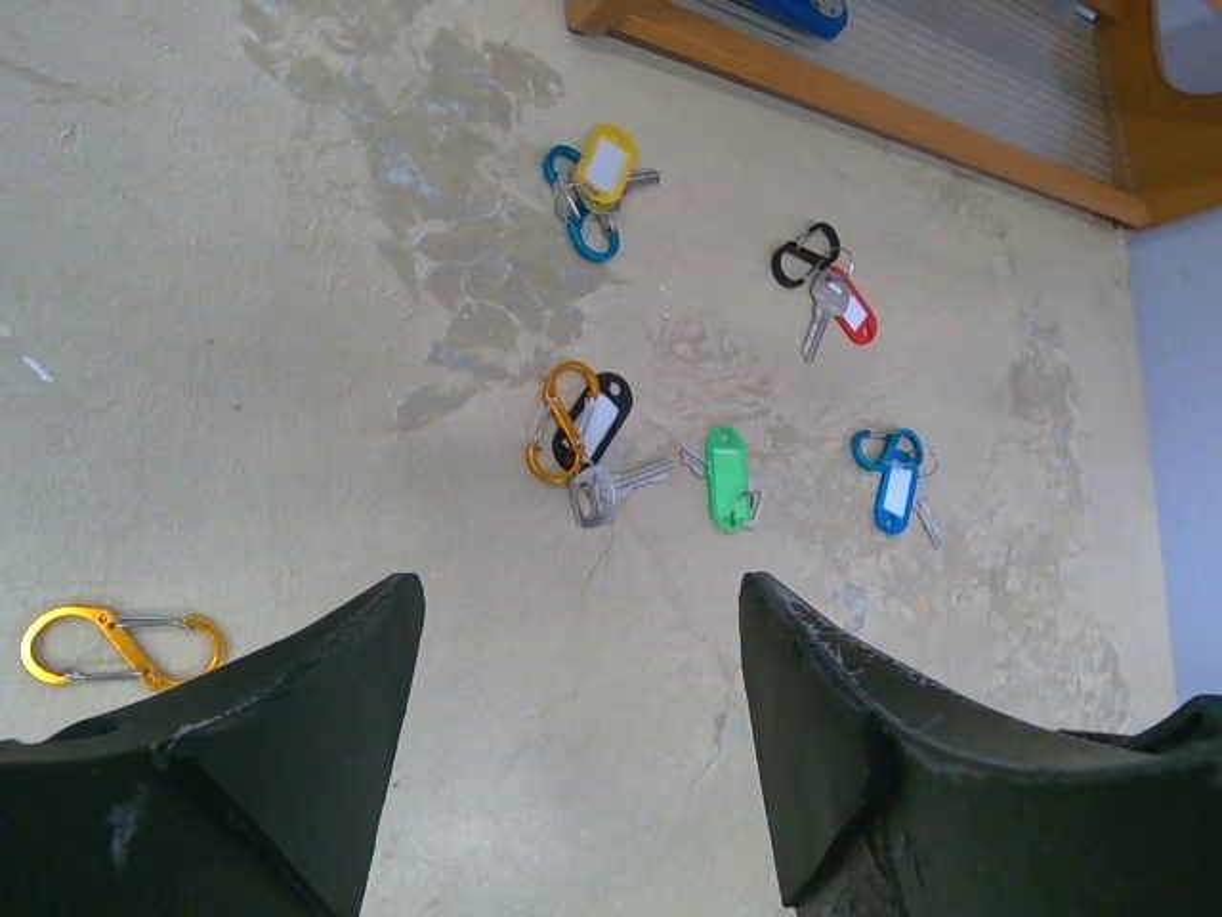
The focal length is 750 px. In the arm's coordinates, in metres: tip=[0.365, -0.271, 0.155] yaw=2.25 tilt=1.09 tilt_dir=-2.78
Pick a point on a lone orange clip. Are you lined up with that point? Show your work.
Lone orange clip: at (115, 648)
Where the gripper would land if it went straight down: (394, 590)
Offset right in the picture ≈ -0.083 m
Offset up in the picture ≈ -0.018 m
Picture right, in the arm's axes = (cos(yaw), sin(yaw)) = (cos(2.25), sin(2.25)) = (-0.628, 0.778)
Picture up, in the arm's axes = (-sin(yaw), cos(yaw)) = (-0.778, -0.628)
Move = offset right · picture right + offset up · picture up = -0.083 · (-0.628, 0.778) + (-0.018) · (-0.778, -0.628) = (0.066, -0.053) m
Target = tip + move = (0.365, -0.271) + (0.066, -0.053) = (0.431, -0.324) m
Length of the move = √(0.066² + (-0.053)²) = 0.085 m
Lined up (within 0.02 m)? 0.085 ≥ 0.02, so no
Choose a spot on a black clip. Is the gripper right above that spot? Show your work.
Black clip: at (808, 256)
Where the gripper would land if it went straight down: (394, 590)
Offset right in the picture ≈ 0.201 m
Offset up in the picture ≈ 0.171 m
Picture right, in the arm's axes = (cos(yaw), sin(yaw)) = (cos(2.25), sin(2.25)) = (-0.628, 0.778)
Picture up, in the arm's axes = (-sin(yaw), cos(yaw)) = (-0.778, -0.628)
Move = offset right · picture right + offset up · picture up = 0.201 · (-0.628, 0.778) + 0.171 · (-0.778, -0.628) = (-0.259, 0.049) m
Target = tip + move = (0.365, -0.271) + (-0.259, 0.049) = (0.106, -0.222) m
Length of the move = √((-0.259)² + 0.049²) = 0.264 m
Lined up (within 0.02 m)? 0.264 ≥ 0.02, so no
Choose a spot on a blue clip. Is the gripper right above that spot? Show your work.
Blue clip: at (892, 488)
Where the gripper would land if it went straight down: (394, 590)
Offset right in the picture ≈ 0.262 m
Offset up in the picture ≈ 0.055 m
Picture right, in the arm's axes = (cos(yaw), sin(yaw)) = (cos(2.25), sin(2.25)) = (-0.628, 0.778)
Picture up, in the arm's axes = (-sin(yaw), cos(yaw)) = (-0.778, -0.628)
Move = offset right · picture right + offset up · picture up = 0.262 · (-0.628, 0.778) + 0.055 · (-0.778, -0.628) = (-0.207, 0.169) m
Target = tip + move = (0.365, -0.271) + (-0.207, 0.169) = (0.158, -0.102) m
Length of the move = √((-0.207)² + 0.169²) = 0.267 m
Lined up (within 0.02 m)? 0.267 ≥ 0.02, so no
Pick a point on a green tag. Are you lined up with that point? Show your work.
Green tag: at (724, 480)
Where the gripper would land if it went straight down: (394, 590)
Offset right in the picture ≈ 0.145 m
Offset up in the picture ≈ 0.050 m
Picture right, in the arm's axes = (cos(yaw), sin(yaw)) = (cos(2.25), sin(2.25)) = (-0.628, 0.778)
Picture up, in the arm's axes = (-sin(yaw), cos(yaw)) = (-0.778, -0.628)
Move = offset right · picture right + offset up · picture up = 0.145 · (-0.628, 0.778) + 0.050 · (-0.778, -0.628) = (-0.130, 0.081) m
Target = tip + move = (0.365, -0.271) + (-0.130, 0.081) = (0.235, -0.190) m
Length of the move = √((-0.130)² + 0.081²) = 0.153 m
Lined up (within 0.02 m)? 0.153 ≥ 0.02, so no
